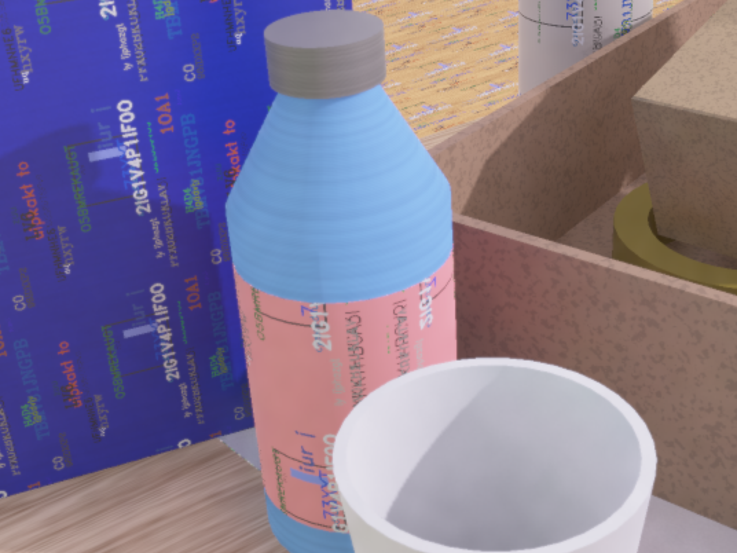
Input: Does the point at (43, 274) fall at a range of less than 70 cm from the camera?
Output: yes
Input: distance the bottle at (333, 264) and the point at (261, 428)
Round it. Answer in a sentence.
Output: In the real scene, the bottle at (333, 264) and the point at (261, 428) are separated by 7 cm, point to point.
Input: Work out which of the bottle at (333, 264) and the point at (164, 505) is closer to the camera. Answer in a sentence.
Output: Between the point at (164, 505) and the bottle at (333, 264), the nearer to the camera turns out to be the bottle at (333, 264).
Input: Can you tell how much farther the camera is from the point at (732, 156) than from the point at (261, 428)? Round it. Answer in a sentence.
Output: The depth of the point at (732, 156) exceeds that of the point at (261, 428) by 6 cm.
